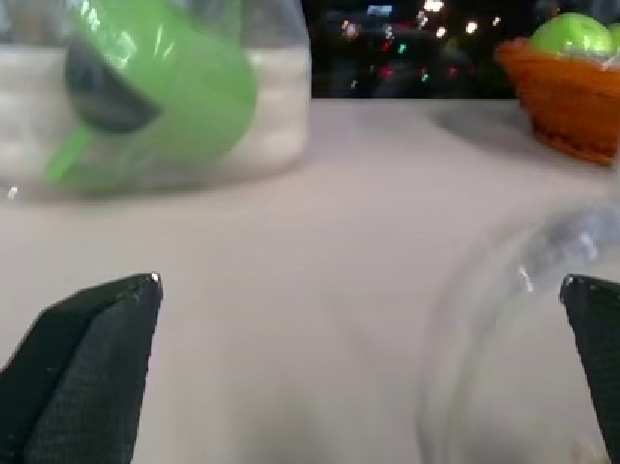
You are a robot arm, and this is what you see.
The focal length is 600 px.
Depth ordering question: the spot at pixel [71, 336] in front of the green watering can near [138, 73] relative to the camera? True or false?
True

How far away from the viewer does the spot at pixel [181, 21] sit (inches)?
About 10.2 in

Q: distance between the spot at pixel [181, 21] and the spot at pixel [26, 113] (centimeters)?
About 9.3 cm

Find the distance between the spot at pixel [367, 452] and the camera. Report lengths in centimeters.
About 15.5 cm

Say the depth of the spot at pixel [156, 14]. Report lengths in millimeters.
About 252 mm

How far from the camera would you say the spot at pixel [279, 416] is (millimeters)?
About 165 mm

